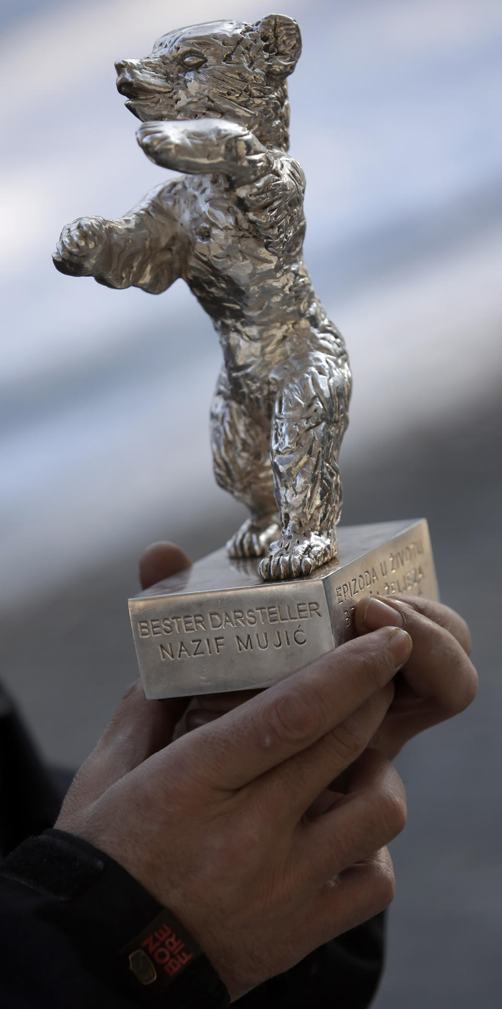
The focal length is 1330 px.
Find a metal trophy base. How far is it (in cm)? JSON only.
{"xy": [268, 616], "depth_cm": 43.1}
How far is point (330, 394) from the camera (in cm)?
46.1
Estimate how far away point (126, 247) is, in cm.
45.3
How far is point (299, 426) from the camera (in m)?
0.45
